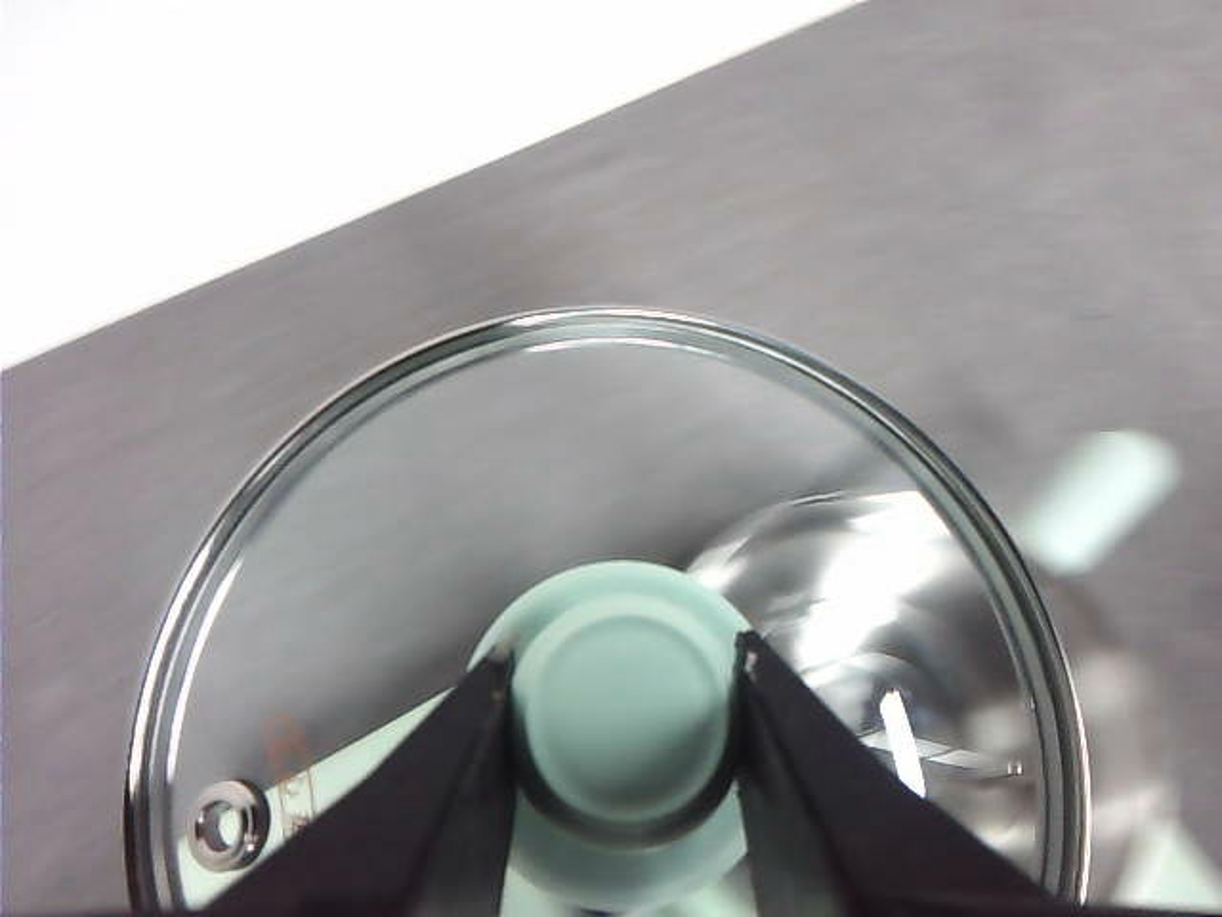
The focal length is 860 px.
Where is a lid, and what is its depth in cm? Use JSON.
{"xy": [524, 449], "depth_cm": 47.2}
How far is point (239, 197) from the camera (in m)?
0.494
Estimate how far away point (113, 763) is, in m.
0.409
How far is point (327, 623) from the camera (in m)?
0.433
